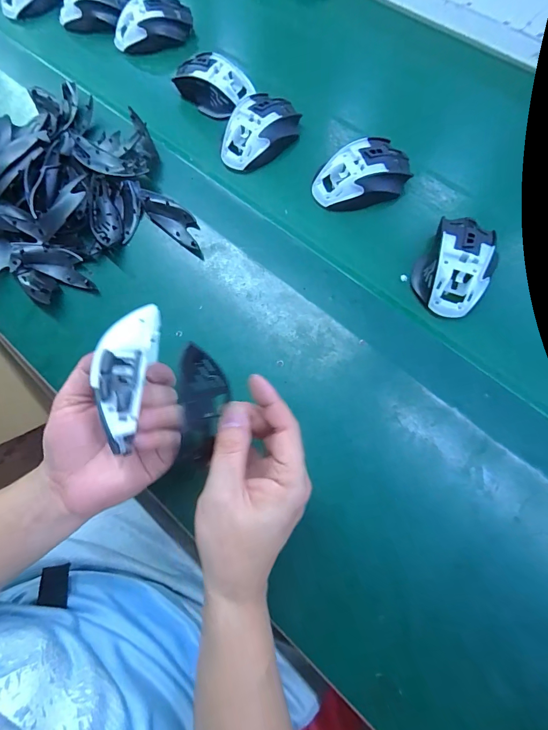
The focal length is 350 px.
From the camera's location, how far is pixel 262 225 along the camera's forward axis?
0.413 m

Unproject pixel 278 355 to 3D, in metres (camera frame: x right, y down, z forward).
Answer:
(0.005, -0.010, 0.364)

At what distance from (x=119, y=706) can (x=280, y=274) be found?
15.68 inches

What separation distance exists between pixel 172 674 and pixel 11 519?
193 millimetres

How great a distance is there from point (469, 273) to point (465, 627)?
0.322 meters

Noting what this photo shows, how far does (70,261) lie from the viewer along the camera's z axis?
39.9 cm

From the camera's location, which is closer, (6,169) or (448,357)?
(448,357)

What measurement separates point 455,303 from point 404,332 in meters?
0.062

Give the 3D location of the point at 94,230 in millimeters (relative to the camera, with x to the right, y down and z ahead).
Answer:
(-209, -157, 405)

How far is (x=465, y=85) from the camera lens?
573 mm

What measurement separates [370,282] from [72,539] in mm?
449

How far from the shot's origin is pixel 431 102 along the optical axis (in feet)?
2.099

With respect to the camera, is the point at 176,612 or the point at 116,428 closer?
the point at 116,428

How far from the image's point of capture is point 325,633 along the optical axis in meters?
0.296

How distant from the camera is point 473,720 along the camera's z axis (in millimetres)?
275

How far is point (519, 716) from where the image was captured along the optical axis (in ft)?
0.894

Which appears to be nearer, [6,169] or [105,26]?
[6,169]

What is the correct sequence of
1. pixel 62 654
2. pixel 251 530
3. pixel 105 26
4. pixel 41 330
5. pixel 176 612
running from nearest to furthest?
pixel 251 530 → pixel 62 654 → pixel 176 612 → pixel 41 330 → pixel 105 26

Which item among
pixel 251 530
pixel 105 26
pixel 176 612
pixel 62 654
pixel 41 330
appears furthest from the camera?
pixel 105 26

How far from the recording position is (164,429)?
0.270m

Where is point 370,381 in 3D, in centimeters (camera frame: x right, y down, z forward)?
(9.7, 1.7, 35.0)

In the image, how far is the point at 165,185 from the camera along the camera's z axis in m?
0.434

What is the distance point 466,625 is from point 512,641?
3.5 cm
